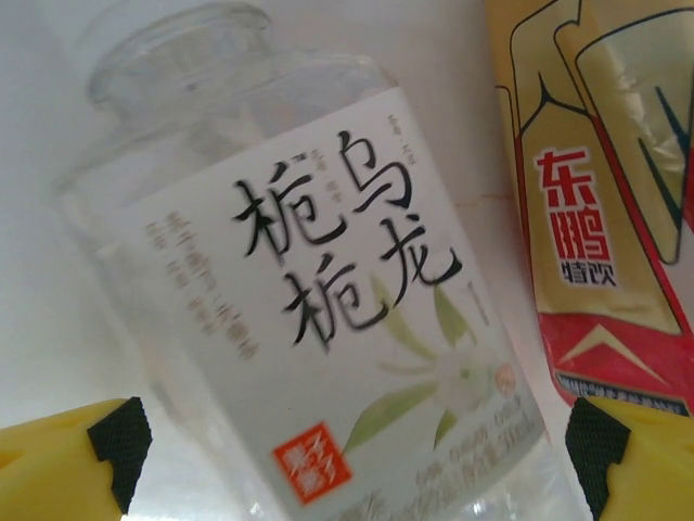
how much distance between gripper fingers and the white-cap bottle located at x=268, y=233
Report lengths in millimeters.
About 47 millimetres.
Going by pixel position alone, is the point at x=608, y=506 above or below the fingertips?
Below.
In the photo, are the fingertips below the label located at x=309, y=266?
Yes.
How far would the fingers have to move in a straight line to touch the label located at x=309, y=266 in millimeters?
About 40 millimetres.
